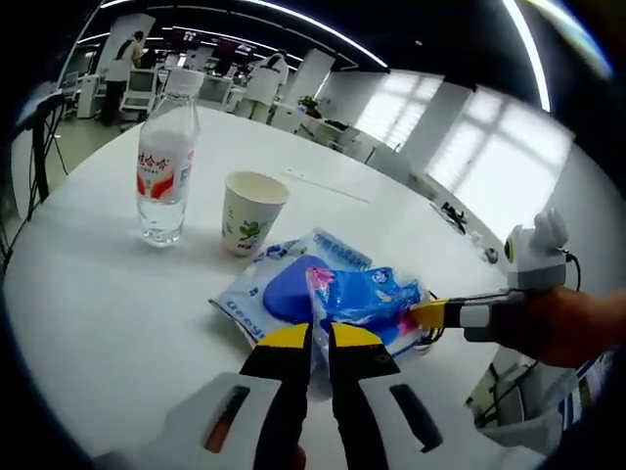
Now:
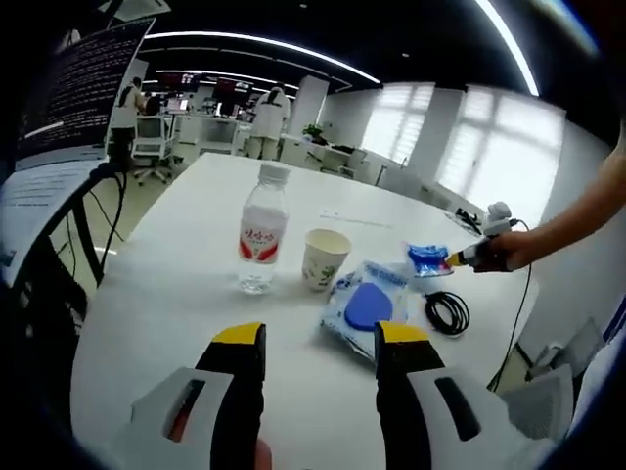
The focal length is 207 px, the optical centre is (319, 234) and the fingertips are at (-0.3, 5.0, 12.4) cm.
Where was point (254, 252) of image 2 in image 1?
[146, 185]
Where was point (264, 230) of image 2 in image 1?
[157, 154]
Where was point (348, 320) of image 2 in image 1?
[266, 303]
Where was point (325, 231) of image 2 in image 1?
[256, 174]
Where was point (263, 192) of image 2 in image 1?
[166, 108]
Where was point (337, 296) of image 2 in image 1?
[261, 266]
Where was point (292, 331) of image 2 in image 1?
[183, 302]
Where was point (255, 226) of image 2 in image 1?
[148, 149]
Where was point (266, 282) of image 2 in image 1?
[169, 232]
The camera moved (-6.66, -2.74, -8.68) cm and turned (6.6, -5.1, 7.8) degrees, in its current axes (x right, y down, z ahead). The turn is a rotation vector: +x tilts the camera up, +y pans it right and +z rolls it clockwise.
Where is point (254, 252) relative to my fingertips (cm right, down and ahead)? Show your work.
Match in image 1: (146, 185)
Lens distortion: too large to triangulate
Estimated depth ≈ 23.3 cm
Right of the camera ≈ -7.6 cm
Down from the camera ≈ 2.1 cm
From the fingertips = (right, down, depth) - fingertips = (-7.6, 2.1, 23.3) - (-0.3, 5.0, 12.4) = (-7.3, -2.9, 10.9) cm
Between the fingers? no
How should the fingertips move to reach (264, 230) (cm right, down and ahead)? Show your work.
Match in image 1: (157, 154)
Lens distortion: too large to triangulate
Estimated depth ≈ 22.2 cm
Right of the camera ≈ -6.1 cm
Down from the camera ≈ -0.4 cm
From the fingertips = (right, down, depth) - fingertips = (-6.1, -0.4, 22.2) - (-0.3, 5.0, 12.4) = (-5.8, -5.4, 9.8) cm
Between the fingers? no
